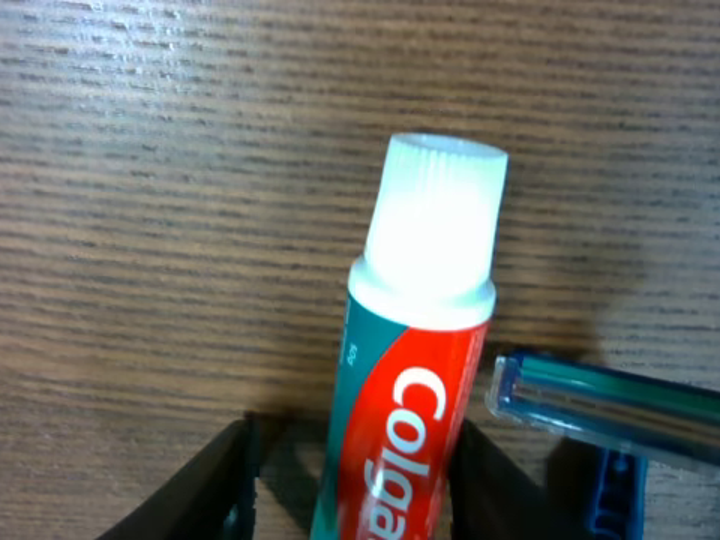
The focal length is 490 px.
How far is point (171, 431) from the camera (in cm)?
10.3
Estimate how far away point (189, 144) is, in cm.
8.3
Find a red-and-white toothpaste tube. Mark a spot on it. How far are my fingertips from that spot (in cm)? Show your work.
Where the fingertips would meet: pixel (352, 443), depth ≈ 9.5 cm
Red-and-white toothpaste tube: pixel (420, 285), depth ≈ 6.7 cm
Forward = object depth - fingertip depth = 6.7 - 9.5 = -2.8 cm
Right of the fingertips ≈ 1.0 cm
Down from the fingertips ≈ -3.2 cm
Distance = sqrt(forward^2 + right^2 + down^2) = sqrt((-2.8)^2 + 1.0^2 + (-3.2)^2) = 4.4 cm
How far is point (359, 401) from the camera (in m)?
0.076
